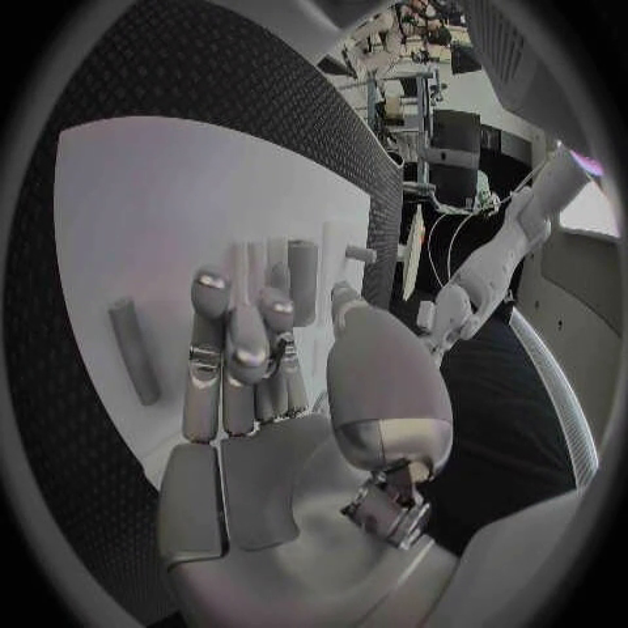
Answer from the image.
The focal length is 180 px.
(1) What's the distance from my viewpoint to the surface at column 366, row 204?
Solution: Roughly 290 mm
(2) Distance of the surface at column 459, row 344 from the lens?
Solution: Roughly 1372 mm
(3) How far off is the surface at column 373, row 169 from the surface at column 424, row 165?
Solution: Roughly 964 mm
